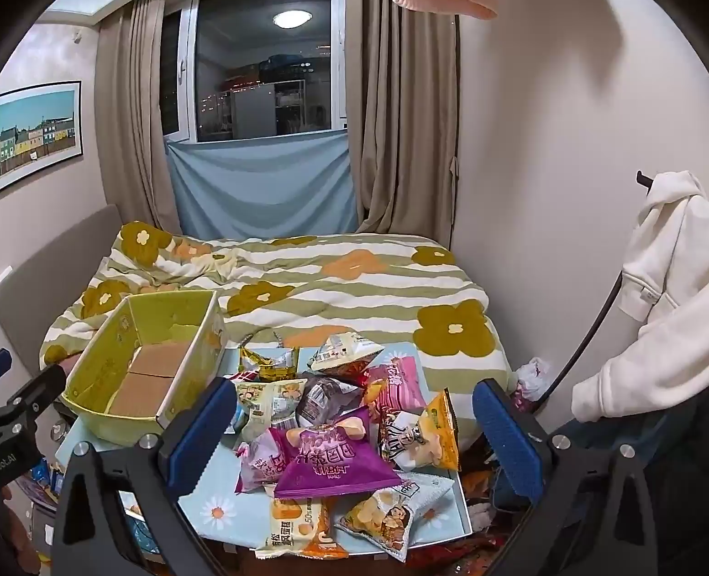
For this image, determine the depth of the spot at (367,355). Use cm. Depth: 42.6 centimeters.
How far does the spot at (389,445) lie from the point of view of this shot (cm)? About 32.3 centimeters from the camera.
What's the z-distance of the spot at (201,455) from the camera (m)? It's about 0.071 meters away.
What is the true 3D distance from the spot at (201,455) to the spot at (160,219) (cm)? They're about 174.5 centimeters apart.
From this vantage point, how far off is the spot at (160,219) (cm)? 134.1 centimeters.
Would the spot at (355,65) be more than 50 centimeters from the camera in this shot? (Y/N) Y.
